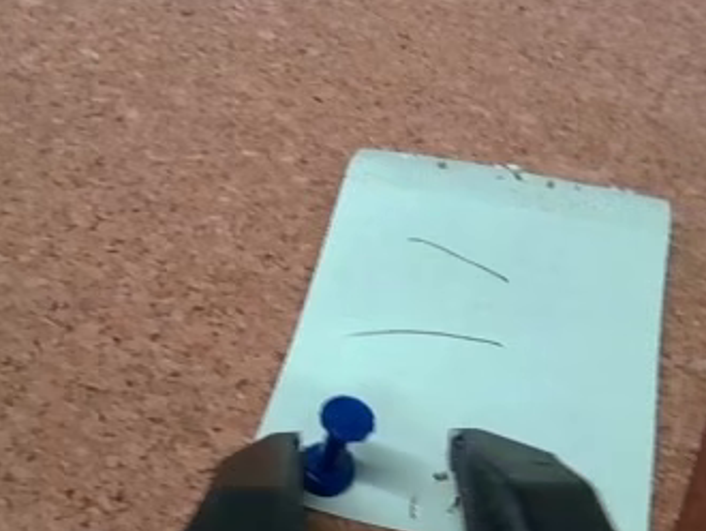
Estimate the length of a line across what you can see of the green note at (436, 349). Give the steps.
Real size ≈ 5.1 cm
Edge pixels: (293, 332), (658, 377)
Size in the image = √((658 − 293)² + (377 − 332)²) = 368 px
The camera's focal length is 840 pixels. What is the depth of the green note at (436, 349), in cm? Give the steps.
Distance from the camera = focal length × real size ÷ size in the image = 840 × 5.1 ÷ 368 = 11.6 cm
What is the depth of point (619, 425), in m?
0.110
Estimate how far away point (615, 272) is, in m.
0.127
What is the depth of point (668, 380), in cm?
11.8
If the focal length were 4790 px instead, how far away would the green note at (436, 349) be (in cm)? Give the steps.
Distance from the camera = focal length × real size ÷ size in the image = 4790 × 5.1 ÷ 368 = 66.4 cm
